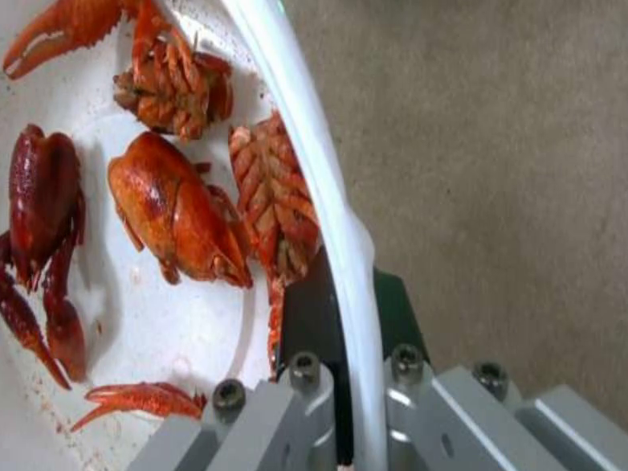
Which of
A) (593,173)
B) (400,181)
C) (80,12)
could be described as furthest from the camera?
(400,181)

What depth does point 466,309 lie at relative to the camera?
28.67 inches

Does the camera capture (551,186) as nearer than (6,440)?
No

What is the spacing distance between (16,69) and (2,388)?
112 mm

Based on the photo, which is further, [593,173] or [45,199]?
[593,173]

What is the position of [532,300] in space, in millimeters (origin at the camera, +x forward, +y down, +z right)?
(677, 84, 376)

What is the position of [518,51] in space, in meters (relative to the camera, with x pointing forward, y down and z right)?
(0.636, -0.223, 0.330)

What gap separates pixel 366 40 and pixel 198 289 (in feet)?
2.11

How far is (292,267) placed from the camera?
14.2 cm

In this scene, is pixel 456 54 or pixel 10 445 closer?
pixel 10 445

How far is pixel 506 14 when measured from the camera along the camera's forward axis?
24.97 inches

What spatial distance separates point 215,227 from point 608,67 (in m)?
0.68

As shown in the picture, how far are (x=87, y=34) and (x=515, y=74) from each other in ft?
2.15

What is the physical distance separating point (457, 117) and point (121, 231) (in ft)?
2.08

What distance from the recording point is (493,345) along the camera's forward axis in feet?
2.35

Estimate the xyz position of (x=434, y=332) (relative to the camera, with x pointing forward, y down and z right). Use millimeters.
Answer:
(758, 140, 231)

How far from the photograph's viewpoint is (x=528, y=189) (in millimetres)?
658

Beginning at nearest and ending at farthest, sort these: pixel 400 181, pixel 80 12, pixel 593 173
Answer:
pixel 80 12
pixel 593 173
pixel 400 181

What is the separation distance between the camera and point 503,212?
680mm

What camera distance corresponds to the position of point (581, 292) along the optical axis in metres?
0.65

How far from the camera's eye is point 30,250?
0.16 meters

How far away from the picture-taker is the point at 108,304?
0.18 meters

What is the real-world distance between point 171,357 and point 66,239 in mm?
61
